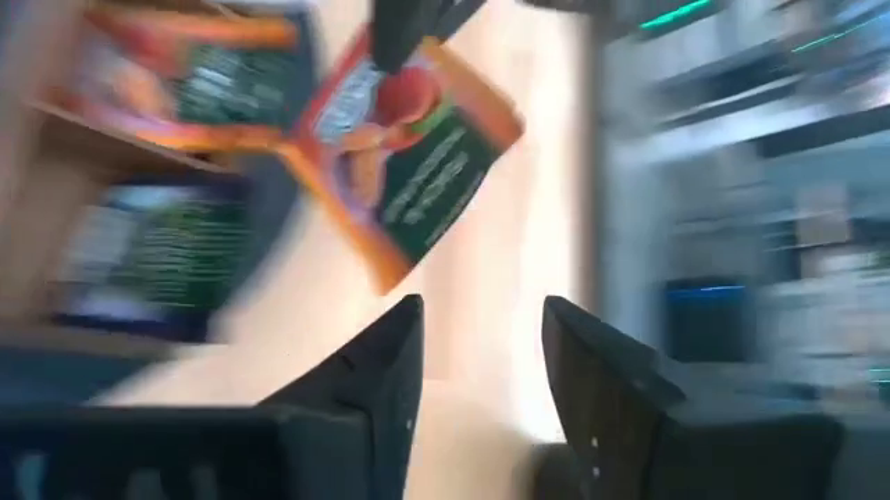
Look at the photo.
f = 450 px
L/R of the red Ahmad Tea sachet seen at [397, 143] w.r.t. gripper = left
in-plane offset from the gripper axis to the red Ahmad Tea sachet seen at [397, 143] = left by 1.0 in and up by 1.5 in
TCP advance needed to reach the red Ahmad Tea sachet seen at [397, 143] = 1.6 in
